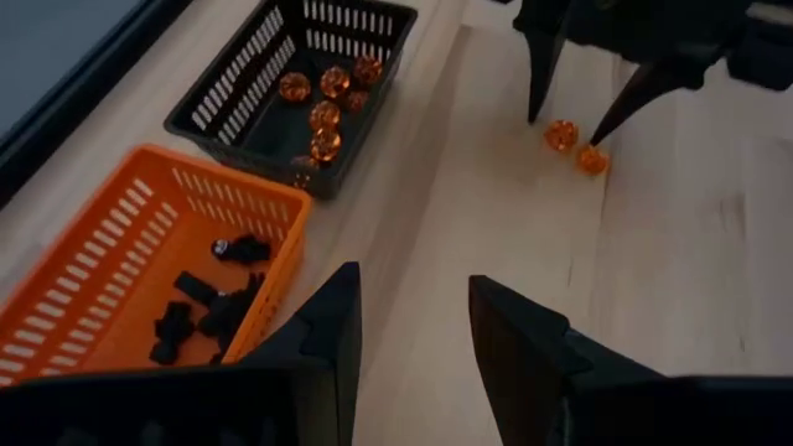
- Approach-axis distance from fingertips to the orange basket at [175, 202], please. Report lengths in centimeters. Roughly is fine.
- About 15 centimeters
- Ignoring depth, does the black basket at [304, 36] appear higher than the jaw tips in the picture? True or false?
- True
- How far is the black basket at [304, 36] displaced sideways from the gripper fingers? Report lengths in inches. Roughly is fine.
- Left by 4 inches
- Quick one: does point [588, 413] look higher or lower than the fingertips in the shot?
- Lower
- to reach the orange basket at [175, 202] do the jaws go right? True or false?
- False
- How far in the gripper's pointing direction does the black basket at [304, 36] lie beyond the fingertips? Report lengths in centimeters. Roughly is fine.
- About 27 centimeters
